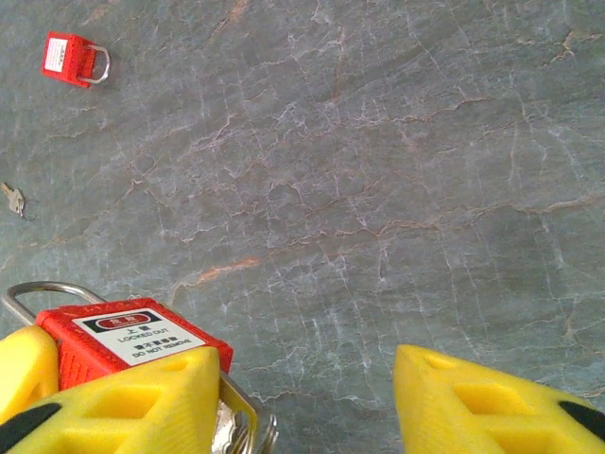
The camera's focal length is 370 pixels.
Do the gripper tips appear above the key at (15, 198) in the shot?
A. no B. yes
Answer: A
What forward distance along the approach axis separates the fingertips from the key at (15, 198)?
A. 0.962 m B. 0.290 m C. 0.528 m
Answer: B
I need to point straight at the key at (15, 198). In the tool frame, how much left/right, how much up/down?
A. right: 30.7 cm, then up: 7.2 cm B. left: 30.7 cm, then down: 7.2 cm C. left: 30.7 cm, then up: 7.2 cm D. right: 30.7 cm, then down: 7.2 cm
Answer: B
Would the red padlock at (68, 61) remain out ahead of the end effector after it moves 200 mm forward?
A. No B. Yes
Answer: B
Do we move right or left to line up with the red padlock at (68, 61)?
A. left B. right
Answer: A
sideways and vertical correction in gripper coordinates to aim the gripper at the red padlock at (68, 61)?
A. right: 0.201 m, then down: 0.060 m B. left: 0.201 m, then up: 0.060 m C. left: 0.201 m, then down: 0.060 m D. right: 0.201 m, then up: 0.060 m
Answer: B
